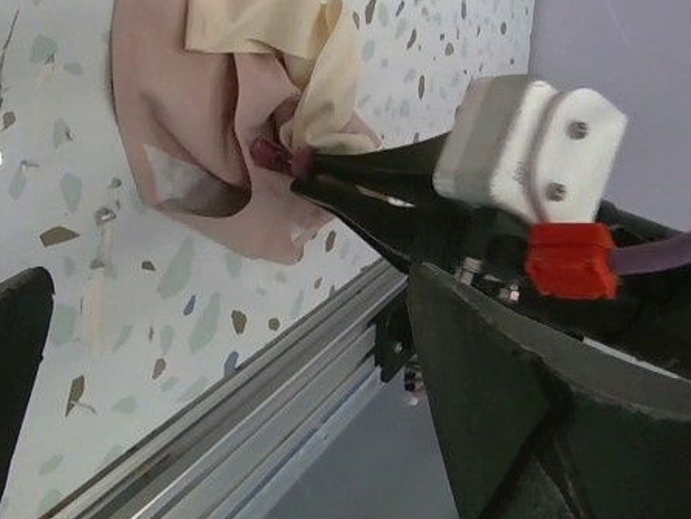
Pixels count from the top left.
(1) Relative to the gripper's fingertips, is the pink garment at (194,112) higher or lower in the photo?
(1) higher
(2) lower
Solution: (1) higher
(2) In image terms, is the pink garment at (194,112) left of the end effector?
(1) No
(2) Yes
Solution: (2) Yes
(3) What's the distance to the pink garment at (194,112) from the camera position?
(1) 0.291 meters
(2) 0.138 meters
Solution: (1) 0.291 meters
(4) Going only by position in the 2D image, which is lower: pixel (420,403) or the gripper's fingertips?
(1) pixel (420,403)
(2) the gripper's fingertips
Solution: (1) pixel (420,403)
